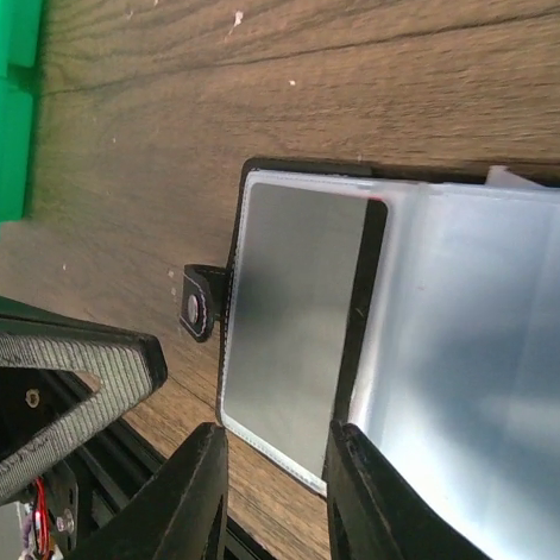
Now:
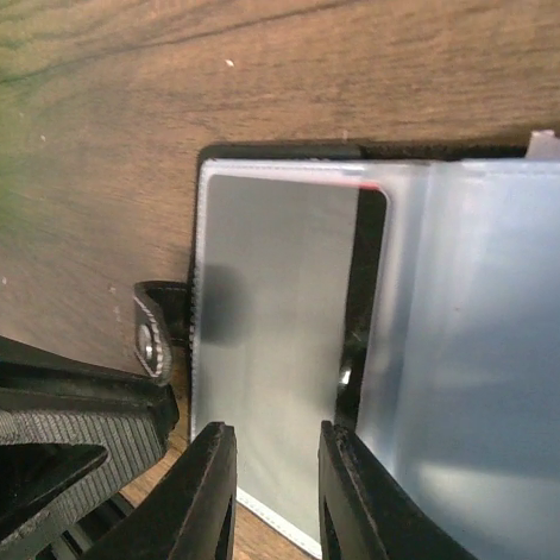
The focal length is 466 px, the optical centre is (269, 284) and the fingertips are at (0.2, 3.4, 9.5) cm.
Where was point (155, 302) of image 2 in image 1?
[203, 277]
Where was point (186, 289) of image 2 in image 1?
[225, 273]
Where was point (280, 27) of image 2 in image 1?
[337, 56]
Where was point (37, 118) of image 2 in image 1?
[109, 122]
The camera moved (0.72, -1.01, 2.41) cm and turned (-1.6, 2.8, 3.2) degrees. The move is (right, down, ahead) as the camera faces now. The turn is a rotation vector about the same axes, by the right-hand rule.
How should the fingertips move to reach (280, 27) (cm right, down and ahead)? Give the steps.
Same point in image 1: (337, 56)
Lens distortion: small
Without the rotation = (337, 56) rotated by (1.6, -2.8, -3.2) degrees = (301, 38)
Parallax in x = 301 − 280 = 21 px
Pixels from centre = 301 − 269 = 32 px
Depth = (focal length × move right − pixels from centre × move ahead) / parallax = (466 × 0.72 − 32 × 2.41) / 21 = (335.52 − 77.12) / 21 = 258.4 / 21 = 12.3 cm
Right of the camera = (x − centre x) × depth / focal length = (280 − 269) × 12.3 / 466 = 0.3 cm
Down from the camera = (y − centre y) × depth / focal length = (27 − 284) × 12.3 / 466 = -6.8 cm
From the fingertips = (right, down, depth) − fingertips = (0.3, -6.8, 12.3) − (0.2, 3.4, 9.5) = (0.1, -10.2, 2.8) cm
Would the fingertips close on that exact spot? no
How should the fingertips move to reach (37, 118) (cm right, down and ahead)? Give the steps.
Same point in image 1: (109, 122)
Lens distortion: small
Without the rotation = (109, 122) rotated by (1.6, -2.8, -3.2) degrees = (72, 114)
Parallax in x = 72 − 37 = 35 px
Pixels from centre = 72 − 269 = -197 px
Depth = (focal length × move right − pixels from centre × move ahead) / parallax = (466 × 0.72 − (-197) × 2.41) / 35 = (335.52 − (-474.77)) / 35 = 810.29 / 35 = 23.2 cm
Right of the camera ≈ -11.7 cm
Down from the camera ≈ -8.4 cm
From the fingertips = (right, down, depth) − fingertips = (-11.7, -8.4, 23.2) − (0.2, 3.4, 9.5) = (-11.9, -11.8, 13.7) cm
Would the fingertips close on that exact spot? no
